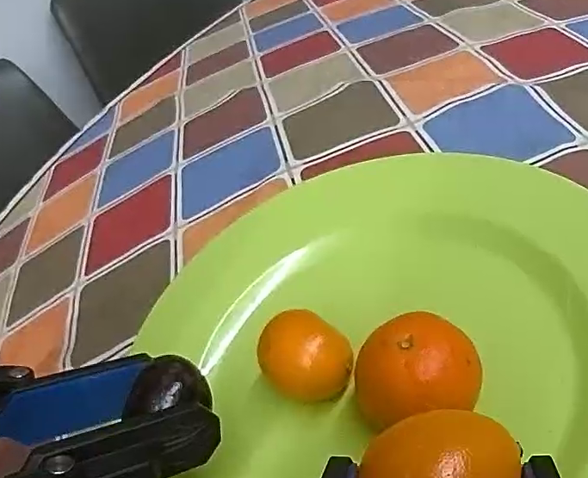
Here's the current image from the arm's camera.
the spot at [164, 131] distance to camera (centimetres): 43
the large orange at [441, 475] distance to camera (centimetres): 10
the spot at [355, 117] distance to camera (centimetres): 33
the spot at [371, 251] distance to camera (centimetres): 23
the spot at [145, 360] distance to camera (centimetres): 16
the spot at [138, 86] distance to camera (centimetres): 56
camera-to-spot at [100, 164] distance (centimetres): 44
